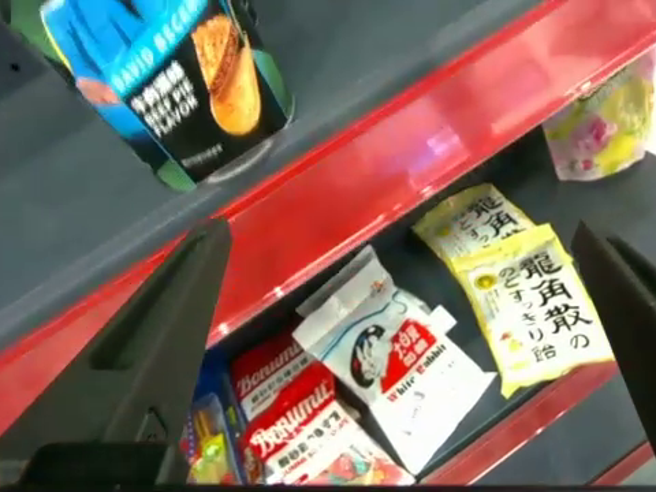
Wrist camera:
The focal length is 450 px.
Query: What depth would a depth sensor at the camera report for the spot at (21,64) in cm?
Result: Around 38.2 cm.
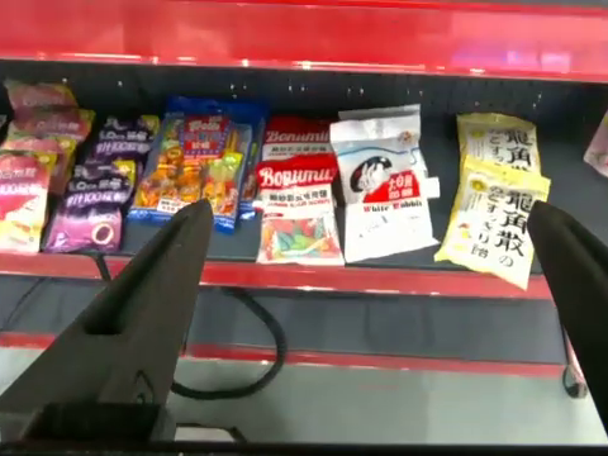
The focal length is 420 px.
Query: What depth would a depth sensor at the camera report for the spot at (516,376) in cm?
Result: Around 97.2 cm.
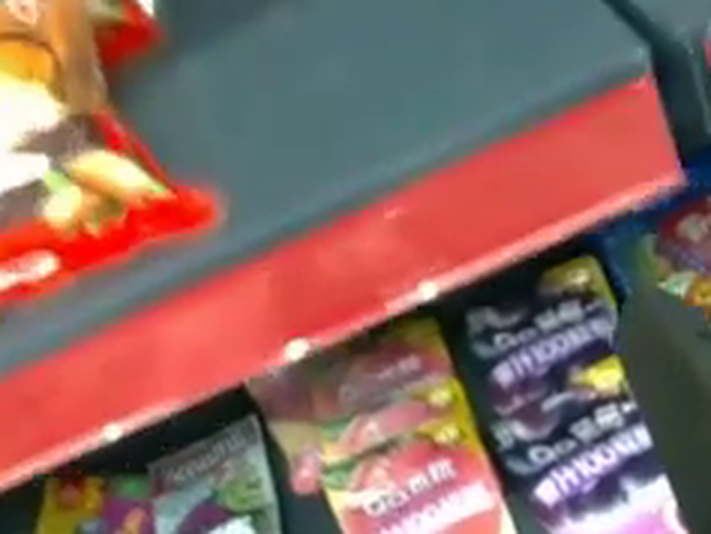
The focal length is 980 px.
Query: What depth would a depth sensor at the camera report for the spot at (577,298) in cm?
Result: Around 79.2 cm.
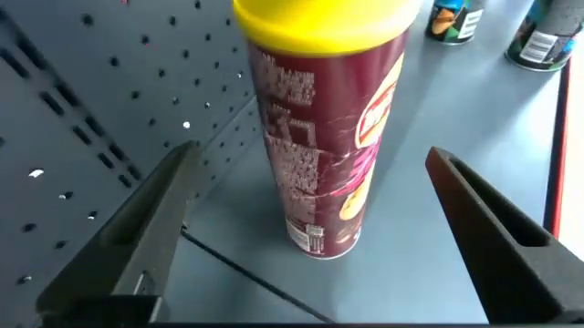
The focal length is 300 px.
Query: What depth would a depth sensor at the camera report for the spot at (99,314) in cm?
Result: Around 6.2 cm.
